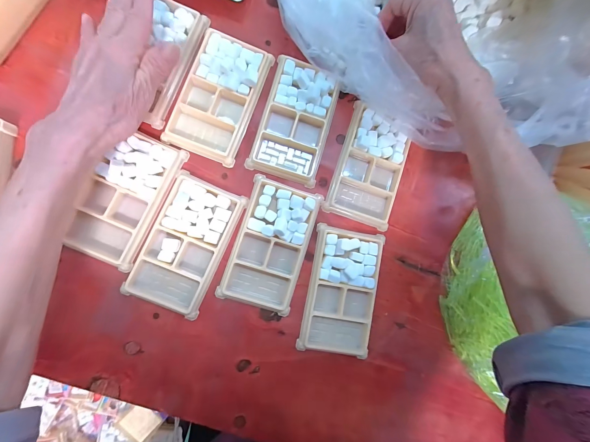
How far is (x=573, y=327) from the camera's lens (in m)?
0.171

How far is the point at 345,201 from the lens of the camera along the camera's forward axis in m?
0.299

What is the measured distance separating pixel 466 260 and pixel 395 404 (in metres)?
0.183

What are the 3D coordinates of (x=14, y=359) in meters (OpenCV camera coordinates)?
(-0.199, 0.098, 0.181)

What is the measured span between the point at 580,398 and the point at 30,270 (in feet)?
1.206

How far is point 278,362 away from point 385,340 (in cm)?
12.2

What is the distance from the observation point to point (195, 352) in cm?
26.8

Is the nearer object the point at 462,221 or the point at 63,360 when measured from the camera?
the point at 63,360

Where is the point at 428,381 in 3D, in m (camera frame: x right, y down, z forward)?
(0.152, 0.183, 0.293)

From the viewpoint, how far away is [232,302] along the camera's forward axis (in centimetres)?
27.3

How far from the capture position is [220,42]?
0.917 ft

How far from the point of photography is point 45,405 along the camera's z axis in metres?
0.503

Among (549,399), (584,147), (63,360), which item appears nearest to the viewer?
(549,399)

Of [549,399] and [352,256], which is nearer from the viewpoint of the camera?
[549,399]

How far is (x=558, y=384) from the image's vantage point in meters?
0.165

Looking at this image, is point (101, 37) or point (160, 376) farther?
point (160, 376)

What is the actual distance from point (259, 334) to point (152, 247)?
145 mm

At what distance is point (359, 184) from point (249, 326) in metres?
0.199

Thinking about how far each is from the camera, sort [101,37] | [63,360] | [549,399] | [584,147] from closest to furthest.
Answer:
[549,399] < [101,37] < [63,360] < [584,147]

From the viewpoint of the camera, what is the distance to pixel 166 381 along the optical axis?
26.2cm

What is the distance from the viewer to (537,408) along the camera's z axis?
171mm

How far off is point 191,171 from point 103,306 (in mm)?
164

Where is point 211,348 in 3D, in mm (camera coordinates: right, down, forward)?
(-88, 134, 270)
